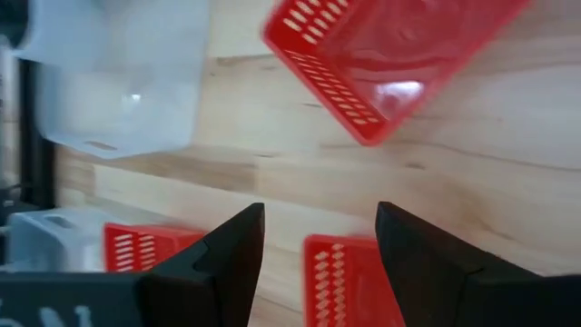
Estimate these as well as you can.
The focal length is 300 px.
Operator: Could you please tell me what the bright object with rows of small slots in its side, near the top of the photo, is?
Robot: It is a red plastic basket.
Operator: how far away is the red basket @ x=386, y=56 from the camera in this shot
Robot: 237 millimeters from the camera.
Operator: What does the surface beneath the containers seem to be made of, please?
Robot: It seems to be made of light-coloured wood.
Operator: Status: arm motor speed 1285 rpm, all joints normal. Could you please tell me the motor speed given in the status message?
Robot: The motor speed is 1285 rpm.
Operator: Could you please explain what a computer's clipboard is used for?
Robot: It temporarily holds copied or cut data so that it can be pasted elsewhere.
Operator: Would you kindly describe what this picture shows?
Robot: It shows a wooden surface with red slotted baskets and pale translucent bins on it, seen past the black fingers of a gripper.
